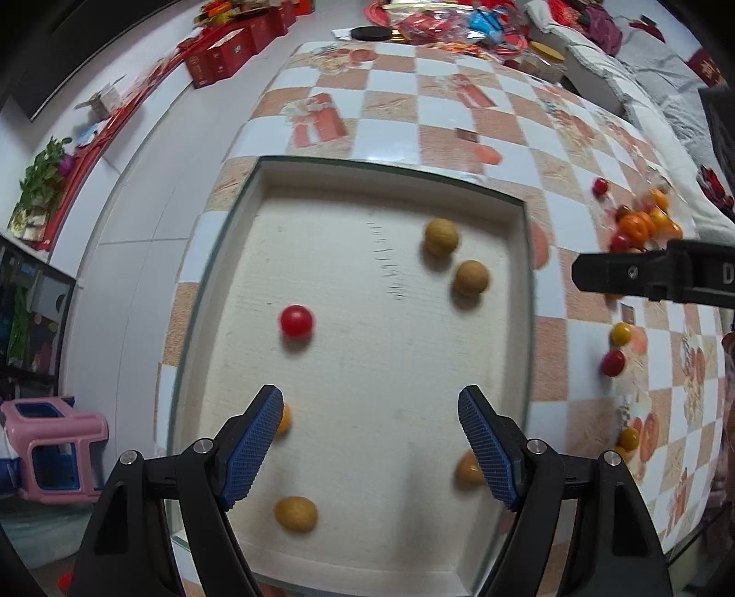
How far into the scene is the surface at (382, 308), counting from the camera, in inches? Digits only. 7.2
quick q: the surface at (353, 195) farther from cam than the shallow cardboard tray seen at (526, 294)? Yes.
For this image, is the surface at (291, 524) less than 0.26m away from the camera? Yes.
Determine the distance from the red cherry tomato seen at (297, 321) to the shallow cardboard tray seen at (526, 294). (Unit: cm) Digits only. 14.7
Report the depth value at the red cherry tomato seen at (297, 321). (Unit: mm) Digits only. 162
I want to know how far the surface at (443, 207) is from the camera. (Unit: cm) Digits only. 20.6
